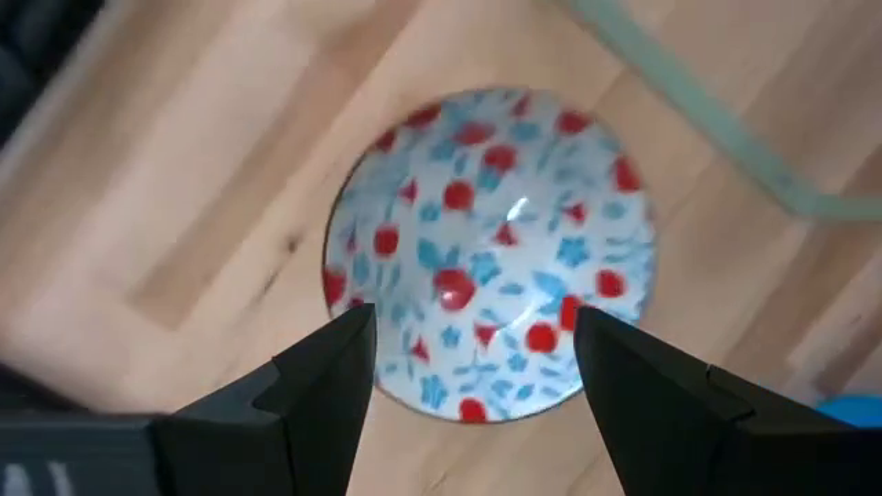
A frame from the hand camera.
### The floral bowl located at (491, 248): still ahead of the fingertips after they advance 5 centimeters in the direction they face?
yes

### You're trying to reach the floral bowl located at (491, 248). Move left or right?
right

